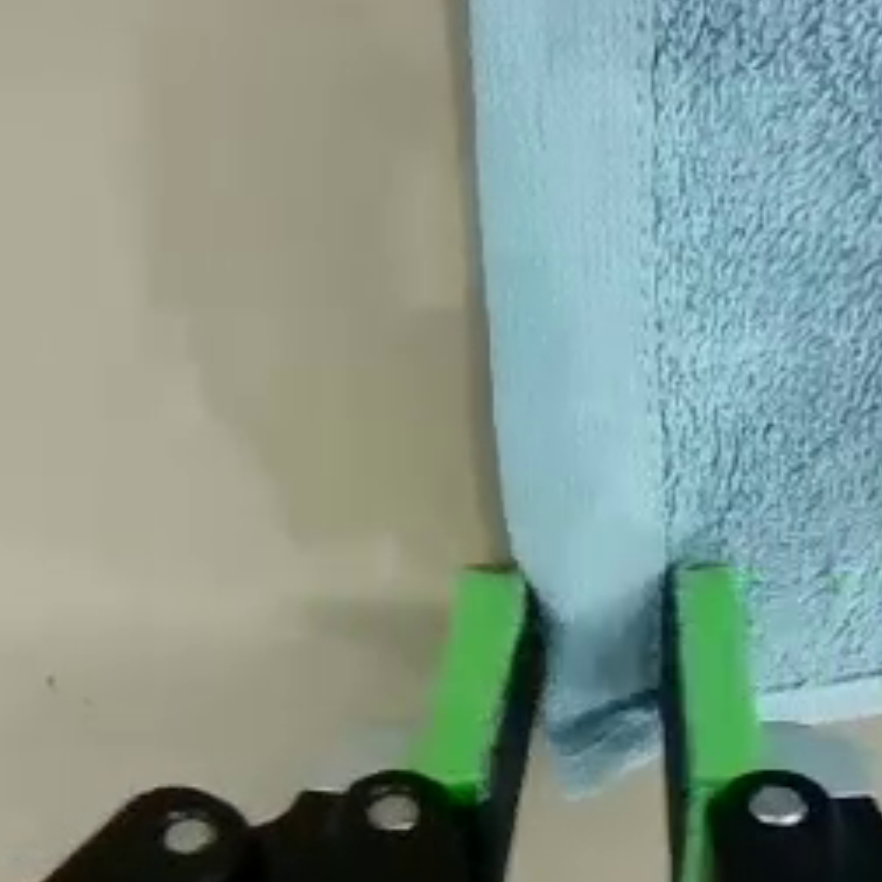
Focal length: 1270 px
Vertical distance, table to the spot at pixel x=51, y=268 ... 0 mm
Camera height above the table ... 128 mm
